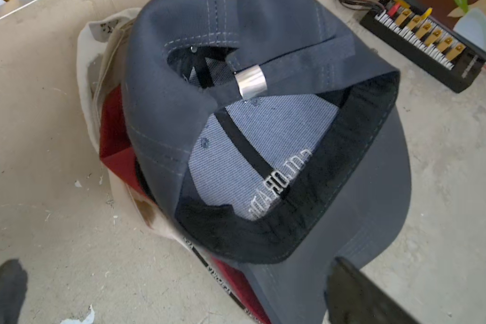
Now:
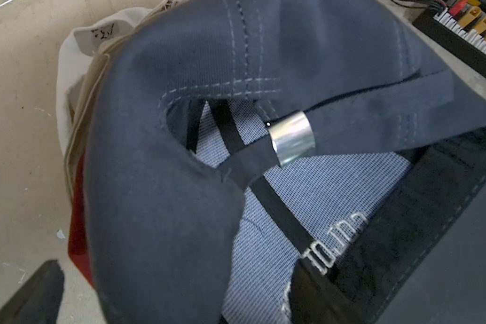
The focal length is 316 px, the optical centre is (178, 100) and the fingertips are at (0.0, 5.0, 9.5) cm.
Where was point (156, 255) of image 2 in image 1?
[166, 108]
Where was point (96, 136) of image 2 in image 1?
[128, 55]
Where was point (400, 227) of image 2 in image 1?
[333, 155]
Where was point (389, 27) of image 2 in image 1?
[311, 7]
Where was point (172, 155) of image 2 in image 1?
[172, 73]
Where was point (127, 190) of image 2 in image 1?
[149, 81]
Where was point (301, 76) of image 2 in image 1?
[256, 41]
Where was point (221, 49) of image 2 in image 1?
[201, 13]
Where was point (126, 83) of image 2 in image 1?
[145, 27]
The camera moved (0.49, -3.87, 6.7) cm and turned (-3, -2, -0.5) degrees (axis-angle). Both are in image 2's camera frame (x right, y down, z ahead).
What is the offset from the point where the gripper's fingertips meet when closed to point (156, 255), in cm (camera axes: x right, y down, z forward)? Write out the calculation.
Match in image 1: (166, 108)
Lens distortion: small
Without the rotation = (166, 108) rotated by (3, 2, 0.5) degrees = (177, 91)
Disparity in y = 91 - 255 = -164 px
Pixels from centre = 91 - 100 = -9 px
Depth = (focal length * move down - pixels from centre * move ahead) / disparity = (316 * (-3.87) - (-9) * 6.7) / (-164) = (-1222.92 - (-60.3)) / (-164) = -1162.62 / (-164) = 7.1 cm
Right of the camera ~ -0.5 cm
Down from the camera ~ 3.2 cm
From the fingertips = (right, down, depth) - fingertips = (-0.5, 3.2, 7.1) - (0.0, 5.0, 9.5) = (-0.5, -1.8, -2.4) cm
If I closed now, would that point be between the fingertips? no
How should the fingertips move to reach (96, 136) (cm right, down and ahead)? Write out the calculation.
Match in image 1: (128, 55)
Lens distortion: small, but non-square pixels can throw off triangulation
Depth by eye ~ 8.8 cm
Right of the camera = (x - centre x) * depth / focal length = (96 - 178) * 8.8 / 316 = -2.3 cm
Down from the camera = (y - centre y) * depth / focal length = (136 - 100) * 8.8 / 316 = 1.0 cm
From the fingertips = (right, down, depth) - fingertips = (-2.3, 1.0, 8.8) - (0.0, 5.0, 9.5) = (-2.3, -4.0, -0.7) cm
If I closed now, would that point be between the fingertips? no
